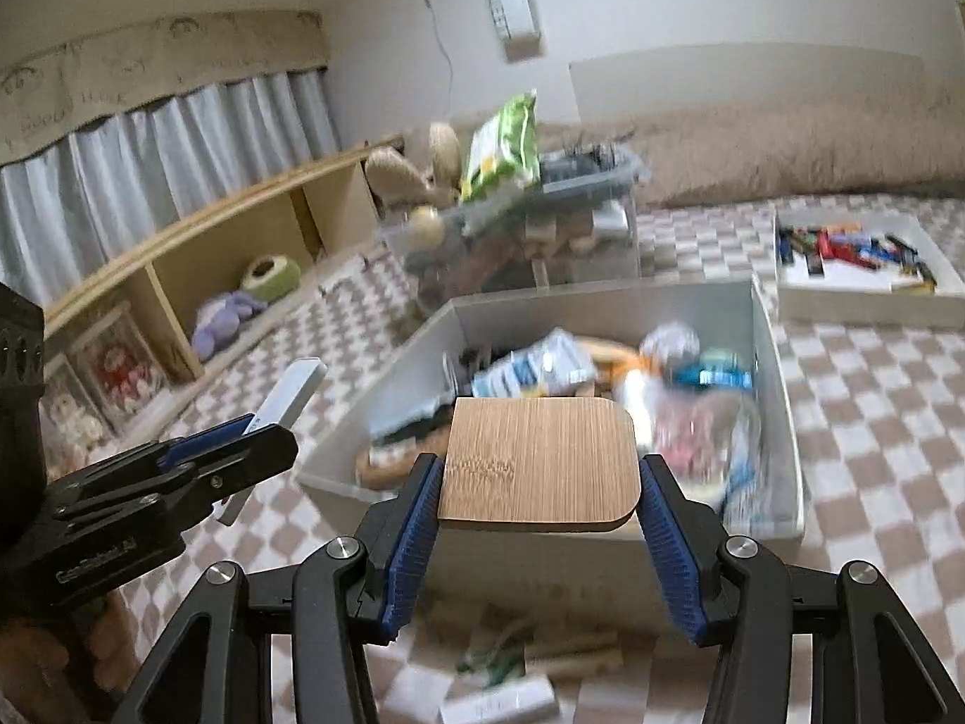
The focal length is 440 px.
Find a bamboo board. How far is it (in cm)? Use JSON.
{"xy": [538, 463], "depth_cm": 11.6}
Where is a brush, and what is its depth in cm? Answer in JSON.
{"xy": [574, 653], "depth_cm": 20.2}
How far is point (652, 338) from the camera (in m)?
0.348
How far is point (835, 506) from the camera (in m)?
0.248
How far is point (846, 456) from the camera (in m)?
0.280
